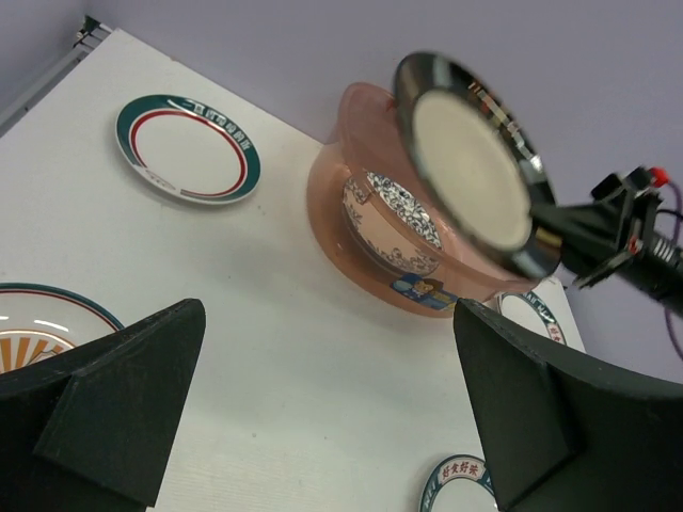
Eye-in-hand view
Given pixel (x=157, y=254) and pixel (x=356, y=264), return the one farther from the camera.
a: pixel (x=157, y=254) b: pixel (x=356, y=264)
b: pixel (x=356, y=264)

How far does the camera sit from pixel (x=205, y=491)?
a: 77.0 cm b: 37.5 cm
b: 37.5 cm

From the camera, how far is pixel (x=200, y=273)?
a: 49.3 cm b: 28.3 cm
a: 49.3 cm

Give me the direct distance from pixel (x=179, y=344) to pixel (x=205, y=491).
a: 31.6 cm b: 16.7 cm c: 60.0 cm
a: 31.6 cm

For this photo, is pixel (x=418, y=453) or pixel (x=179, y=344) closer to the camera?
a: pixel (x=179, y=344) b: pixel (x=418, y=453)
a: pixel (x=179, y=344)

How far does the camera sit from pixel (x=147, y=86)?
a: 17.8 cm b: 33.1 cm c: 61.6 cm
c: 61.6 cm

How far does pixel (x=147, y=86) sit from pixel (x=418, y=453)?
a: 281.4 cm b: 589.7 cm c: 64.1 cm d: 134.3 cm
c: 64.1 cm

Using depth, how far is pixel (x=200, y=273) from pixel (x=356, y=264)?
a: 5.2 cm b: 22.4 cm c: 2.5 cm d: 10.8 cm
b: 22.4 cm

